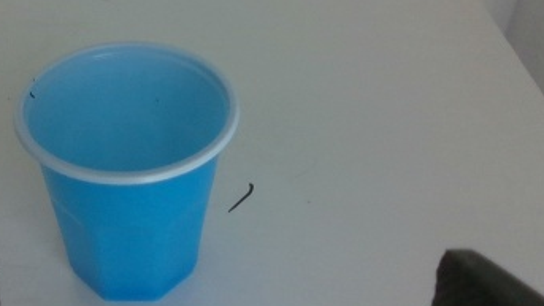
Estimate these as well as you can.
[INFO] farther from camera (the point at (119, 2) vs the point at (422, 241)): point at (119, 2)
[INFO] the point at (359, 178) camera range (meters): 0.331
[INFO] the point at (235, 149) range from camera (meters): 0.335
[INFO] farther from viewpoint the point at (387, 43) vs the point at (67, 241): point at (387, 43)
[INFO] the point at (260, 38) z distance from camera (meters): 0.405
